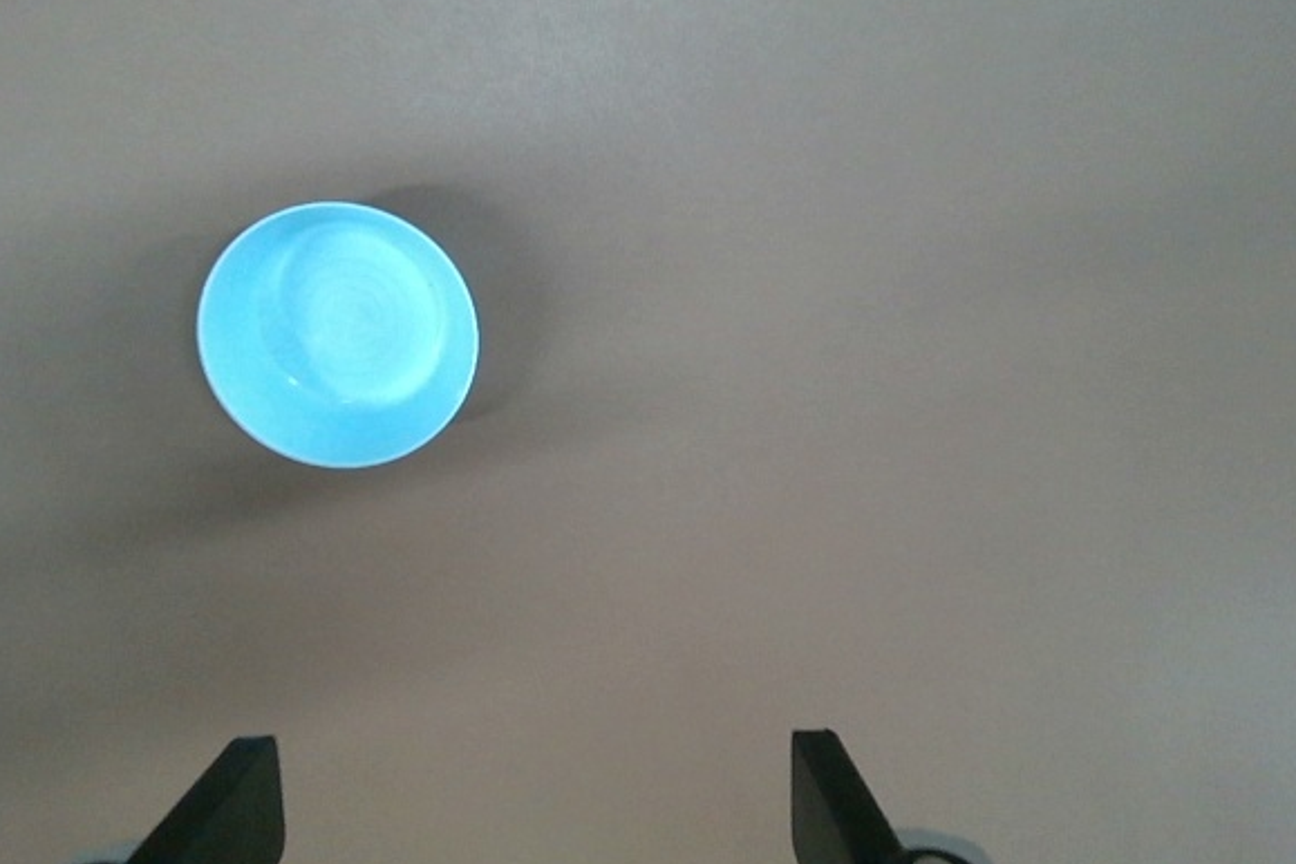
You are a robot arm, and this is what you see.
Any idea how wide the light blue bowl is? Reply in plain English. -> The span of the light blue bowl from edge to edge is 12.3 cm.
